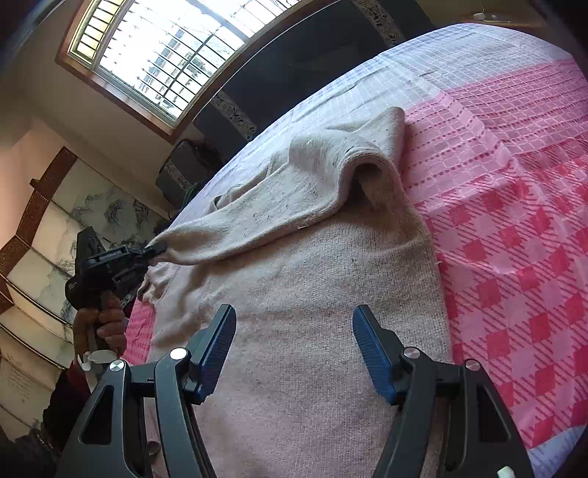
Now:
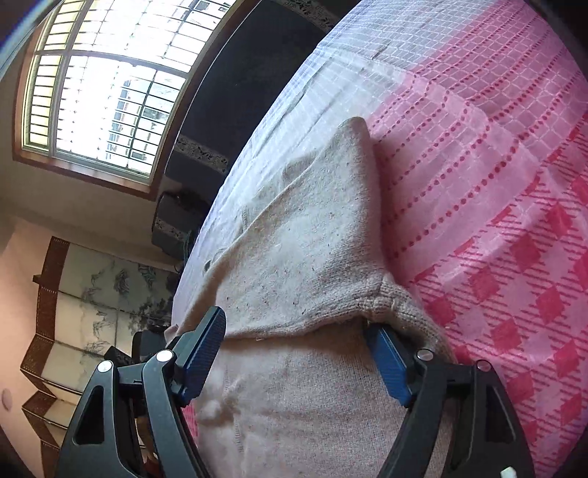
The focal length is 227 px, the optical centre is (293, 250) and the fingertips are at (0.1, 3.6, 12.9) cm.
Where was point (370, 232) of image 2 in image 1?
[393, 169]
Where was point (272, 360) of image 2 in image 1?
[265, 266]
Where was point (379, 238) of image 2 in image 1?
[398, 174]
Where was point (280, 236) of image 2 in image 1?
[309, 170]
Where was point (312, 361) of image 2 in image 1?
[308, 262]
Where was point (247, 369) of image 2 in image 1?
[235, 277]
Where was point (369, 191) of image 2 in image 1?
[396, 148]
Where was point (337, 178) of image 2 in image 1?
[376, 137]
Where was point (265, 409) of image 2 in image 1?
[242, 312]
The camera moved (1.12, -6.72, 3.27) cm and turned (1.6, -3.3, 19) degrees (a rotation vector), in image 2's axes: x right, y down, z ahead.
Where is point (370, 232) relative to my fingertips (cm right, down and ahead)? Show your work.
In image 1: (393, 169)
Lens distortion: too large to triangulate
Estimated depth ≈ 11.6 cm
Right of the camera ≈ 4.1 cm
Down from the camera ≈ -1.0 cm
Offset = (right, down, depth) − fingertips = (4.1, -1.0, 11.6) − (0.1, 3.6, 12.9) = (4.0, -4.6, -1.3) cm
Between the fingers? no
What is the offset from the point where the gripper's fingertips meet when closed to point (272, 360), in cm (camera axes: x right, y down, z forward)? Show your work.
In image 1: (265, 266)
Lens distortion: too large to triangulate
Estimated depth ≈ 17.4 cm
Right of the camera ≈ -1.8 cm
Down from the camera ≈ 9.3 cm
Offset = (right, down, depth) − fingertips = (-1.8, 9.3, 17.4) − (0.1, 3.6, 12.9) = (-1.9, 5.7, 4.5) cm
Between the fingers? no
